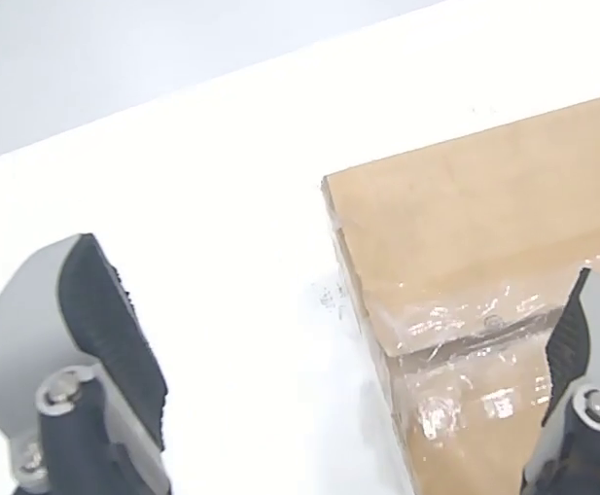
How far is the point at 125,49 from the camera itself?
4.476 feet

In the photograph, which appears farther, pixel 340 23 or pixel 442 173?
pixel 340 23

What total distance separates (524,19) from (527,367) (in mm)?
451

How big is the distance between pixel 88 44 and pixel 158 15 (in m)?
0.22

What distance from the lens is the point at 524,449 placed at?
0.675 ft

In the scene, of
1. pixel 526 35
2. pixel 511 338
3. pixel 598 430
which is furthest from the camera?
pixel 526 35

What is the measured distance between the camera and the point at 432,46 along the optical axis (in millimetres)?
504

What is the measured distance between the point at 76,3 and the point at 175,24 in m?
0.35

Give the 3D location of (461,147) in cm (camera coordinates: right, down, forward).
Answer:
(9.7, -6.0, 27.2)

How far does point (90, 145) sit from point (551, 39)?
1.699 feet

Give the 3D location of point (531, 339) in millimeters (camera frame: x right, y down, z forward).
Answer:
(115, 46, 220)

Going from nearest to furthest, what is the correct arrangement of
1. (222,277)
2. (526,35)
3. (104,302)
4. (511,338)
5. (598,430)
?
(598,430) < (104,302) < (511,338) < (222,277) < (526,35)

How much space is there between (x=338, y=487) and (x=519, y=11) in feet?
1.75

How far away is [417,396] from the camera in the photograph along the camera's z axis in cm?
21.8

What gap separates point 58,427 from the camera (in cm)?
7.6

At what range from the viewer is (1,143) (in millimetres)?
1293

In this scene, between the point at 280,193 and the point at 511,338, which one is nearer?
the point at 511,338

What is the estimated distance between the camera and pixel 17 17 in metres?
1.46

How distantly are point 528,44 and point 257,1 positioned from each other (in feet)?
3.56

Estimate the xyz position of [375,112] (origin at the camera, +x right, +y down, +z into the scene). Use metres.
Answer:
(0.080, -0.142, 0.483)

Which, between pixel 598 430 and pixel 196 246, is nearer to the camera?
pixel 598 430

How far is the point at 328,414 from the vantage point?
382 mm

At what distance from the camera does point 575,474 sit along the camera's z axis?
70mm
